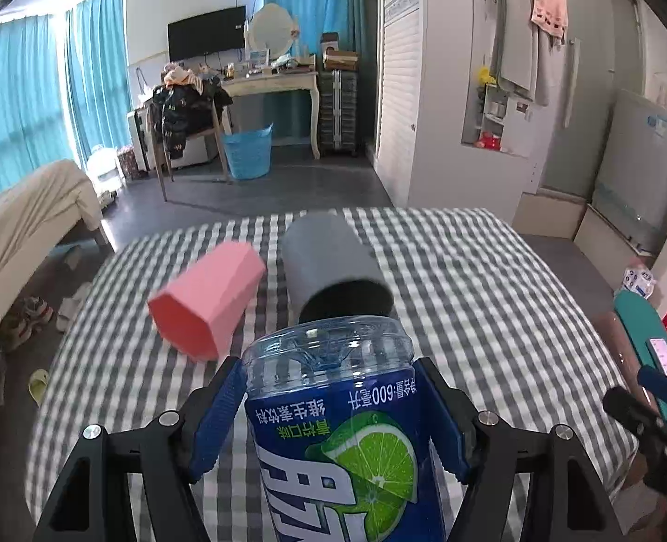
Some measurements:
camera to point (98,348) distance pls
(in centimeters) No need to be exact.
20 centimeters.
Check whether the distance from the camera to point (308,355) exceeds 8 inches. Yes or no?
No.
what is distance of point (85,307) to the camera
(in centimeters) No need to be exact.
24 centimeters.
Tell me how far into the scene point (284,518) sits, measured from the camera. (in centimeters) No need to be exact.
7 centimeters.
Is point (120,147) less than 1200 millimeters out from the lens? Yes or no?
No.
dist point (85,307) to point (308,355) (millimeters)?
317 millimeters.
